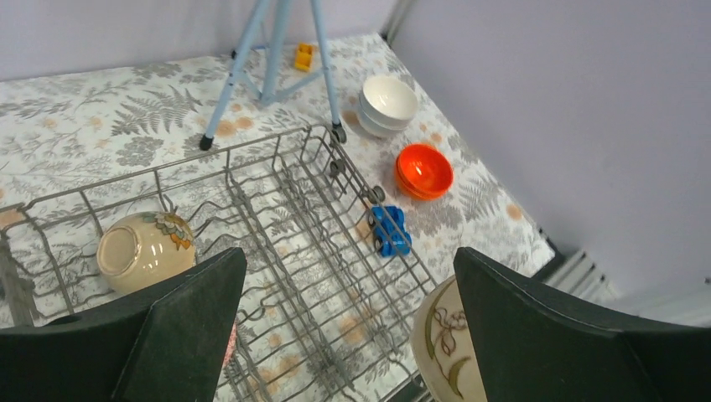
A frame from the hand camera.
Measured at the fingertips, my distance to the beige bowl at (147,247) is 0.351 metres.
